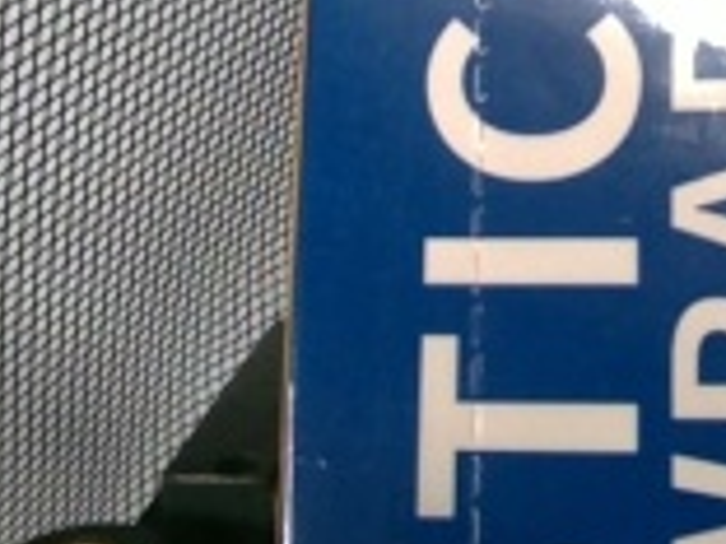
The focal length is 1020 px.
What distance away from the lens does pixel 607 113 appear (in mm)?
57

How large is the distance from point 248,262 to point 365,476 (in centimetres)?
21.7

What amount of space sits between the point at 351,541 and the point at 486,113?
26 millimetres

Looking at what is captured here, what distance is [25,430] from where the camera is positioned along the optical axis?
28.6 cm

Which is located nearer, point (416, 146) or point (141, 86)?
point (416, 146)

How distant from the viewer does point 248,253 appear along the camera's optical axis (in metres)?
0.273

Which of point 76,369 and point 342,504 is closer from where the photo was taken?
point 342,504

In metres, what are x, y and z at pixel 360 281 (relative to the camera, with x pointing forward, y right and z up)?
(0.059, 0.000, -0.001)

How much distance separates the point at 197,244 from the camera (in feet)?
0.918

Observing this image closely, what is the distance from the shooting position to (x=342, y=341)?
0.195 ft

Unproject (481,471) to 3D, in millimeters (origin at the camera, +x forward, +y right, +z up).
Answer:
(56, 7, -11)

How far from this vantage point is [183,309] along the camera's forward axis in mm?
277

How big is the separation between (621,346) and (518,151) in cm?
1.3

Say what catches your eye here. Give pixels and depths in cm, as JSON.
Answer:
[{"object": "box", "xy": [663, 318], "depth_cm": 5.5}]

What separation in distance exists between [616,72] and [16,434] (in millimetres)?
257

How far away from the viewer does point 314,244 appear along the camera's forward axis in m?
0.060

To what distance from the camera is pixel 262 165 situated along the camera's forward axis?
0.278 m
